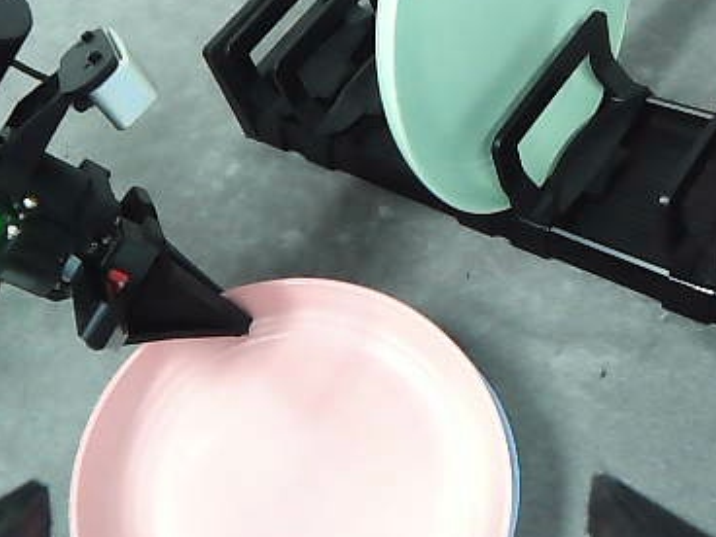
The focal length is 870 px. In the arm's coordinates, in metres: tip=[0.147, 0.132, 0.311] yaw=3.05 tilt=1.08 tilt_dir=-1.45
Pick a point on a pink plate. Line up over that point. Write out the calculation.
Pink plate: at (292, 495)
Going straight down, the gripper lands: below the image
Error right in the image ≈ -0.117 m
Error up in the image ≈ 0.143 m
Image right, in the arm's axes = (cos(yaw), sin(yaw)) = (cos(3.05), sin(3.05)) = (-0.996, 0.091)
Image up, in the arm's axes = (-sin(yaw), cos(yaw)) = (-0.091, -0.996)
Move = error right * image right + error up * image up = -0.117 * (-0.996, 0.091) + 0.143 * (-0.091, -0.996) = (0.104, -0.153) m
Target = tip + move = (0.147, 0.132) + (0.104, -0.153) = (0.251, -0.021) m
Length of the move = sqrt(0.104^2 + (-0.153)^2) = 0.185 m
Lined up already (within 0.02 m)? 0.185 >= 0.02, so no
